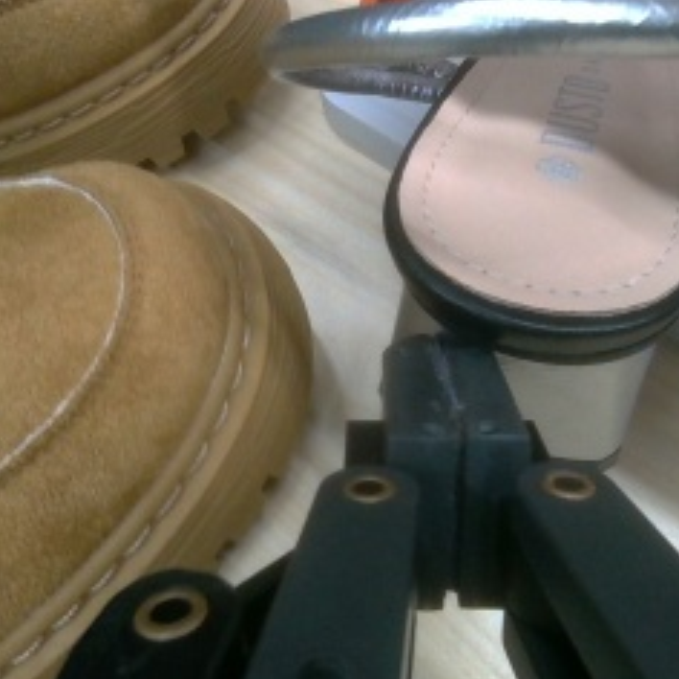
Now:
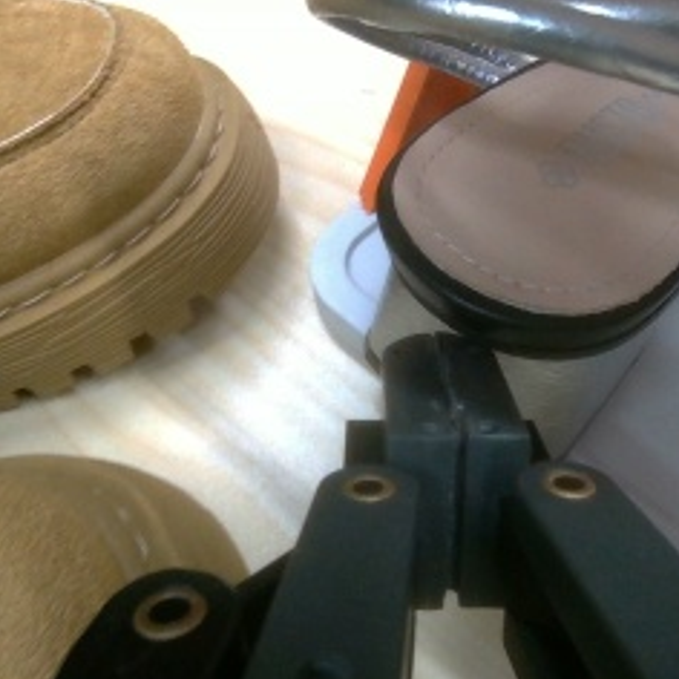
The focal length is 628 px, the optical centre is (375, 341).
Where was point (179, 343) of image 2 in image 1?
[217, 149]
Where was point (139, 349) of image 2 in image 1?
[188, 148]
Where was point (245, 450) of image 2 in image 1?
[277, 215]
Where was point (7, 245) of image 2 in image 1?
[91, 45]
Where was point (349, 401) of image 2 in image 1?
[354, 177]
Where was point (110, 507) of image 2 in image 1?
[192, 189]
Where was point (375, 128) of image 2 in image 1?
out of view
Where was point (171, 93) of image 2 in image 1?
out of view
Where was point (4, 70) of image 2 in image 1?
out of view
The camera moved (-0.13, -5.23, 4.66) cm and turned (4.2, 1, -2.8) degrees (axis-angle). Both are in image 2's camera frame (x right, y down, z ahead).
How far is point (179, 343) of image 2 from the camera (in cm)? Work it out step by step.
In image 1: (217, 149)
Lens distortion: small
Corrected for the turn = (217, 149) rotated by (-4.2, -1, 2.8) degrees = (217, 190)
Disparity in y = 190 - 343 = -153 px
Pixels from centre = 190 - 341 = -151 px
Depth = (focal length * move down - pixels from centre * move ahead) / disparity = (628 * (-5.23) - (-151) * 4.66) / (-153) = (-3284.44 - (-703.66)) / (-153) = -2580.78 / (-153) = 16.9 cm
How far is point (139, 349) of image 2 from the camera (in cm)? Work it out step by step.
In image 1: (188, 148)
Lens distortion: small
Corrected for the turn = (188, 148) rotated by (-4.2, -1, 2.8) degrees = (188, 188)
Disparity in y = 188 - 349 = -161 px
Pixels from centre = 188 - 341 = -153 px
Depth = (focal length * move down - pixels from centre * move ahead) / disparity = (628 * (-5.23) - (-153) * 4.66) / (-161) = (-3284.44 - (-712.98)) / (-161) = -2571.46 / (-161) = 16.0 cm
